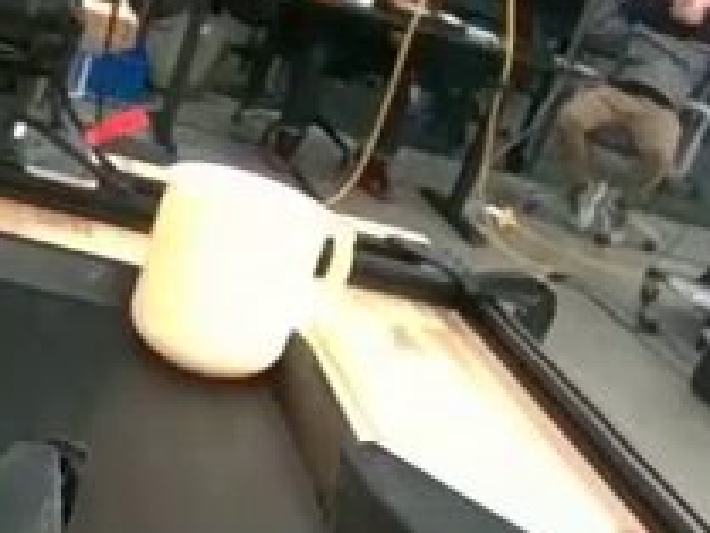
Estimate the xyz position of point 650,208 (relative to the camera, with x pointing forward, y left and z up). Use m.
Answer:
(4.991, -1.191, 0.234)

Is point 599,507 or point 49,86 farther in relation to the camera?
point 49,86

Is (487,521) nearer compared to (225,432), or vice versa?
(487,521)

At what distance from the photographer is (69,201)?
0.725 m

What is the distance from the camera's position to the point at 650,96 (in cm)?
489.8

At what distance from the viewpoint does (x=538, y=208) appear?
16.357 feet

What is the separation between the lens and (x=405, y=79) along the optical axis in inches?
180.89

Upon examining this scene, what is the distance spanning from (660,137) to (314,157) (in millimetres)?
1424

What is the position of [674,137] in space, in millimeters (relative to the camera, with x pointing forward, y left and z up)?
(4917, -1260, 520)

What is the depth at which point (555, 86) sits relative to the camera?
4.874 metres

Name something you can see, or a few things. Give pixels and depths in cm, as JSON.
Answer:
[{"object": "cup", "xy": [229, 273], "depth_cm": 55.4}]

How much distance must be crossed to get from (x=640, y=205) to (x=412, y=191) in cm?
94.5

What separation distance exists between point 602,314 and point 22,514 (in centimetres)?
453.5

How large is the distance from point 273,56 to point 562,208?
1.417 meters

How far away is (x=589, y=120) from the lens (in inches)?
192.90

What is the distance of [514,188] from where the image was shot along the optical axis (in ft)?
16.223

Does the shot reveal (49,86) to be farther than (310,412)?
Yes

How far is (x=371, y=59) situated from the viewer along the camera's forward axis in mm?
4572
